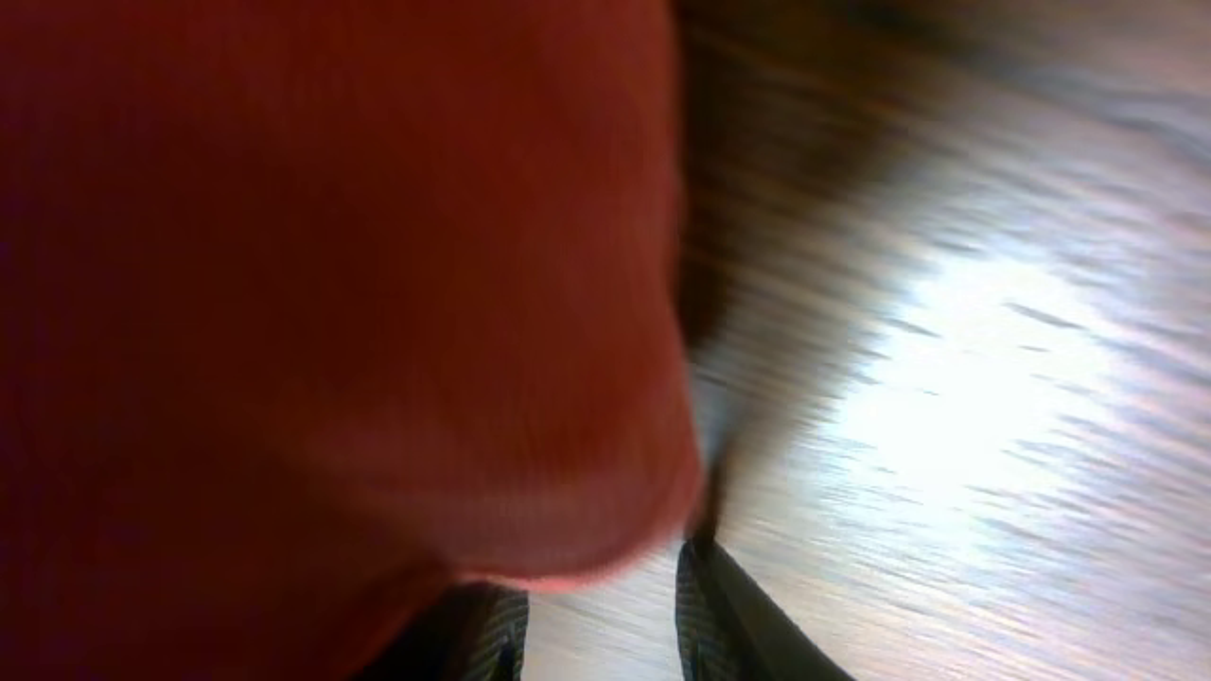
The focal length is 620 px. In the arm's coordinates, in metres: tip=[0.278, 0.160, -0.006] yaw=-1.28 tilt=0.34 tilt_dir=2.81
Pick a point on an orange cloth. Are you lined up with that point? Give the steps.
Orange cloth: at (347, 413)
Going straight down, the gripper lands at: (598, 563)
Offset right in the image ≈ -0.030 m
Offset up in the image ≈ 0.034 m
Image right, in the arm's axes = (cos(yaw), sin(yaw)) = (cos(-1.28), sin(-1.28)) = (0.287, -0.958)
Image up, in the arm's axes = (-sin(yaw), cos(yaw)) = (0.958, 0.287)
Move = offset right · image right + offset up · image up = -0.030 · (0.287, -0.958) + 0.034 · (0.958, 0.287) = (0.024, 0.038) m
Target = tip + move = (0.278, 0.160) + (0.024, 0.038) = (0.302, 0.198) m
Length of the move = √(0.024² + 0.038²) = 0.045 m
Lined up (within 0.02 m)? 0.045 ≥ 0.02, so no
